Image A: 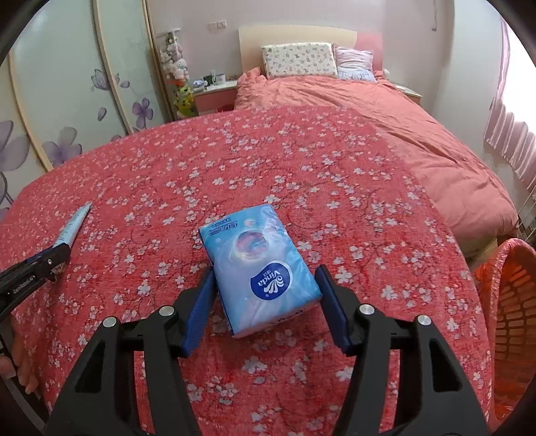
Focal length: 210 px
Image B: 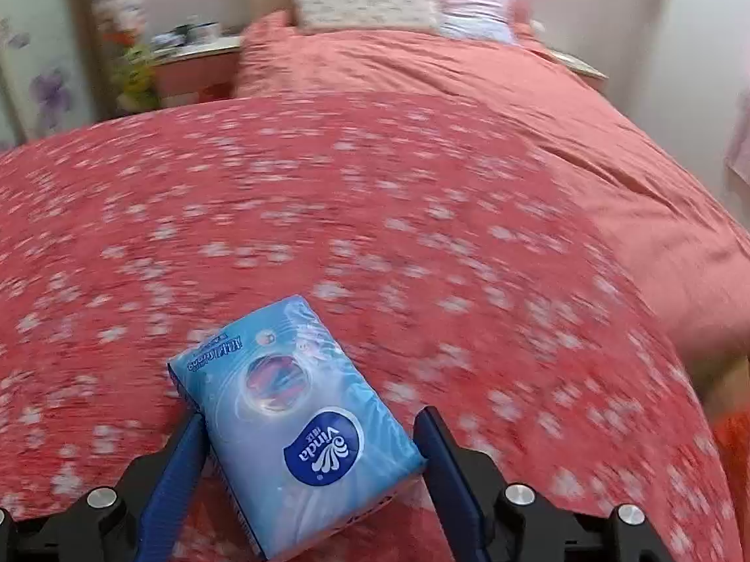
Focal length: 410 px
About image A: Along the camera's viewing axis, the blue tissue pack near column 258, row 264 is 105 mm out.
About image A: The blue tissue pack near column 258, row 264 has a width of 47 mm.
